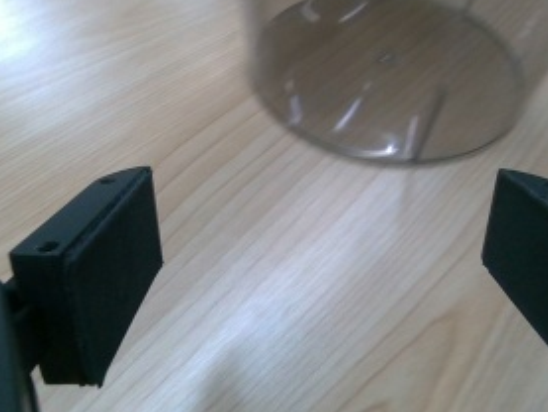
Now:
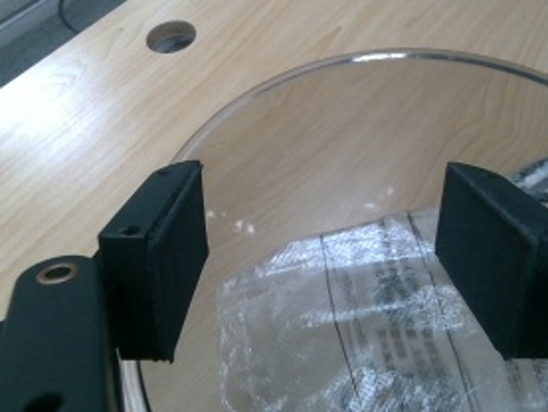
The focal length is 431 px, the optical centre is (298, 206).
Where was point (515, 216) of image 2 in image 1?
on the gripper
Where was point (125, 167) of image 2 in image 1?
out of view
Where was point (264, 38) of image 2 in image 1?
out of view
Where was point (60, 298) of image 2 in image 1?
on the gripper
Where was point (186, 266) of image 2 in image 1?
on the gripper
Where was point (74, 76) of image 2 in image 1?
out of view
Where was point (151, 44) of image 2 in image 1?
out of view
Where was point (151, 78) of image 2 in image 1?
out of view
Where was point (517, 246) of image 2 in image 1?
on the gripper
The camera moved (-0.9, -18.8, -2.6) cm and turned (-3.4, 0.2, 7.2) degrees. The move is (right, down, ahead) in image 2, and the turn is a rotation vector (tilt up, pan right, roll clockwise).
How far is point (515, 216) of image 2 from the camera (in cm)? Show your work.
Match in image 1: it moves with the camera, so can't triangulate
Depth by eye: about 8.2 cm
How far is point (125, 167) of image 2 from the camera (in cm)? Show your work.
Match in image 1: out of view, so can't triangulate
Depth by eye: about 33.5 cm
